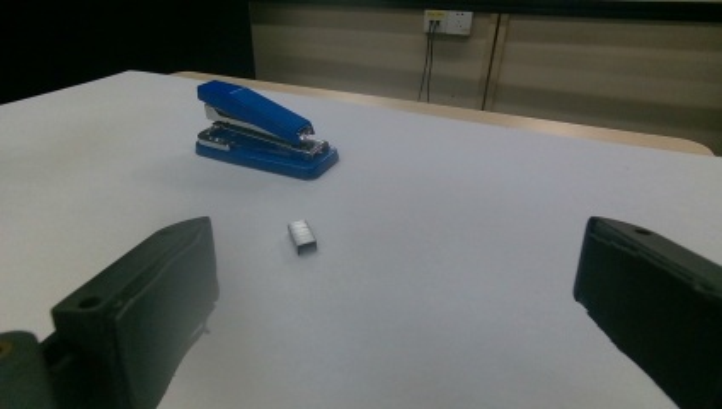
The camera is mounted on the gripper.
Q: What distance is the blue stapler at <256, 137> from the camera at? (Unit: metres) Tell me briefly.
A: The blue stapler at <256, 137> lies at roughly 0.323m from the camera.
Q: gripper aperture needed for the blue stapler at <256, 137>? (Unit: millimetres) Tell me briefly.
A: The real width of the blue stapler at <256, 137> is roughly 57mm.
